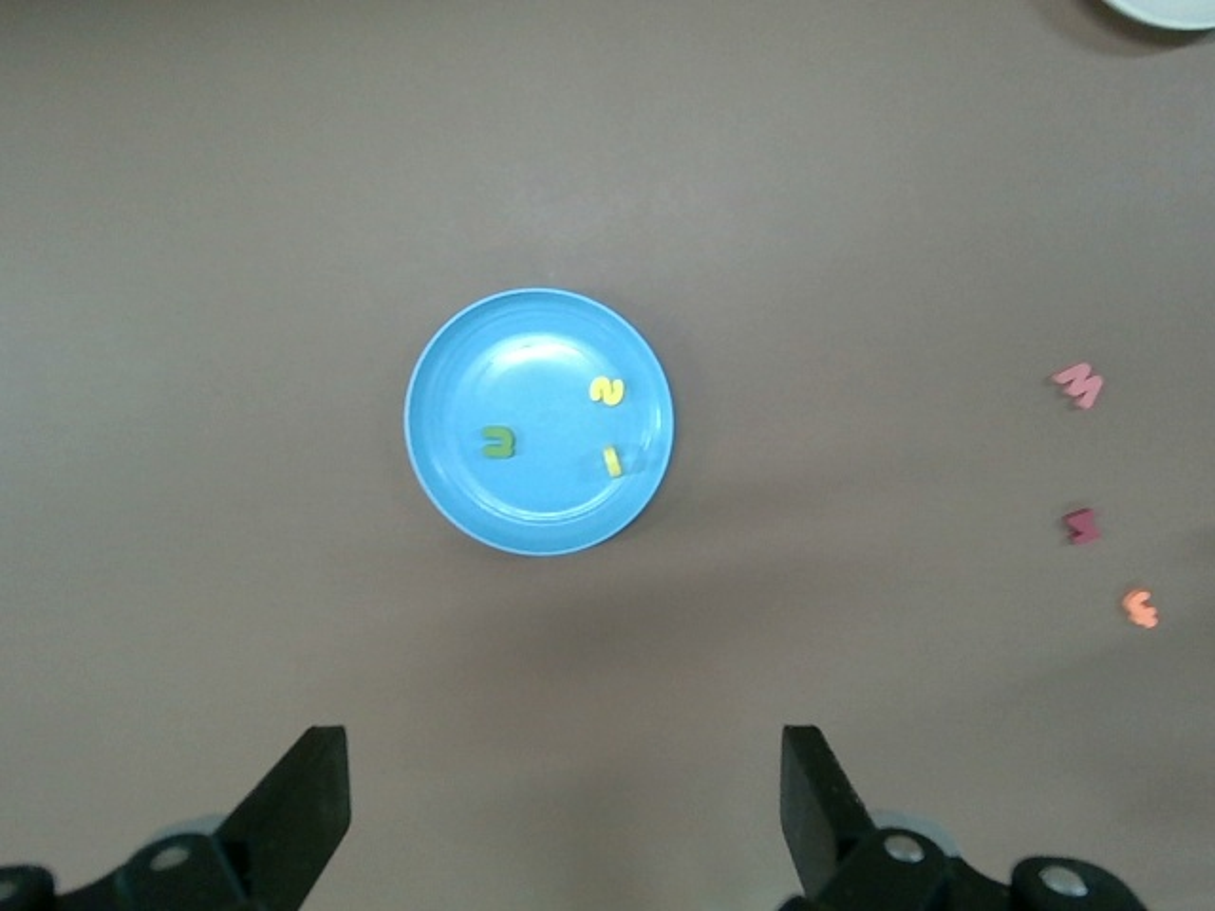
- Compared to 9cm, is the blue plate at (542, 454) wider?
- yes
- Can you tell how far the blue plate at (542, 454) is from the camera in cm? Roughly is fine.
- The depth is 56cm.
